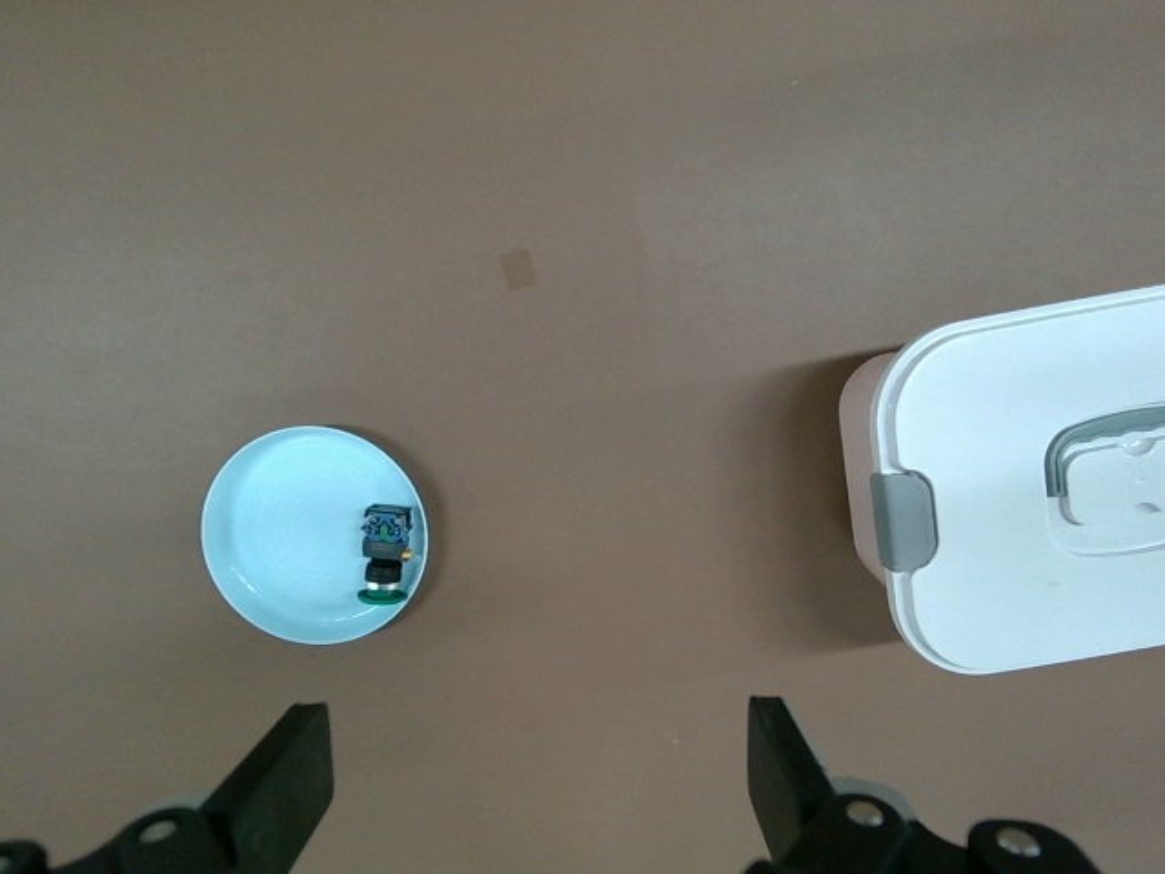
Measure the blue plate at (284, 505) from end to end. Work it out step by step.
Physical size ≈ 18.4 cm
Endpoints: (202, 535), (426, 535)
Apparent size = 426 - 202 = 224 px
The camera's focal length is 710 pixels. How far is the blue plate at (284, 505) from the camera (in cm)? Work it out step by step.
Depth = focal length · physical size / apparent size = 710 · 18.4 / 224 = 58.3 cm
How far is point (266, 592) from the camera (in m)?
0.596
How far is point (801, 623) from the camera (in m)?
0.619
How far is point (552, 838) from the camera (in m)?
0.642
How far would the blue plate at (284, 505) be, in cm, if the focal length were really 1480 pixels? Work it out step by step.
Depth = focal length · physical size / apparent size = 1480 · 18.4 / 224 = 121.6 cm
